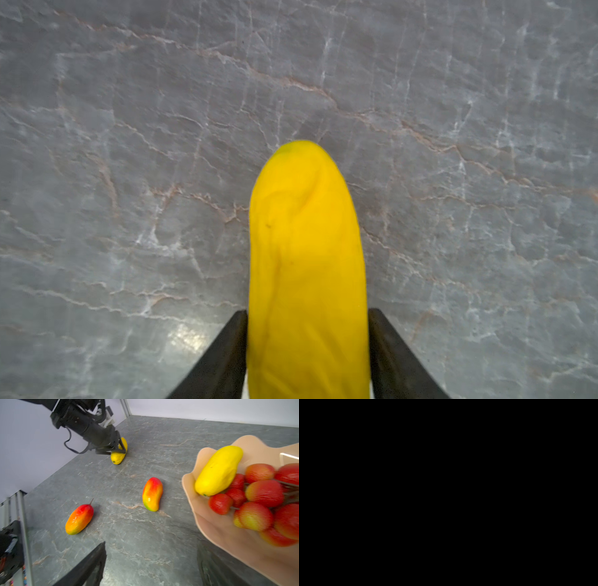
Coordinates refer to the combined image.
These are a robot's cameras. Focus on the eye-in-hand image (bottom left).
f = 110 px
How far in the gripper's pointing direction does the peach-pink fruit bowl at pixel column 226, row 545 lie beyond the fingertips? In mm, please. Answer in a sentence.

Along the gripper's pointing direction, the peach-pink fruit bowl at pixel column 226, row 545 lies ahead of the fingertips by 36 millimetres.

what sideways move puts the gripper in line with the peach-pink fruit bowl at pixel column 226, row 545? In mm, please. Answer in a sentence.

The left-right offset of the peach-pink fruit bowl at pixel column 226, row 545 with respect to the end effector is 108 millimetres right.

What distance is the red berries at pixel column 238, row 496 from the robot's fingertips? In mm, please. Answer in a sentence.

The Euclidean distance from the gripper fingertips to the red berries at pixel column 238, row 496 is 189 millimetres.

